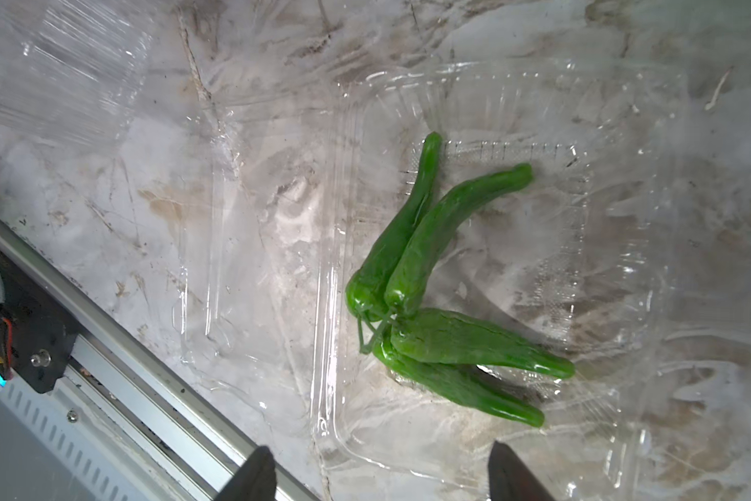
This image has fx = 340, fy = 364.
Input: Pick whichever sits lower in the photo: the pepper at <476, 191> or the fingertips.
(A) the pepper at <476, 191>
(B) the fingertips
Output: B
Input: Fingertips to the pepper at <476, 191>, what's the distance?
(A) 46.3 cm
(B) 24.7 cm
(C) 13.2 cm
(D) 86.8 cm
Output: C
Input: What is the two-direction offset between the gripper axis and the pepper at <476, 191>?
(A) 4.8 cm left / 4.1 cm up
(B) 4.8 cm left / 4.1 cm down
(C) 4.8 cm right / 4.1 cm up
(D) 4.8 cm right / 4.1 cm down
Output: C
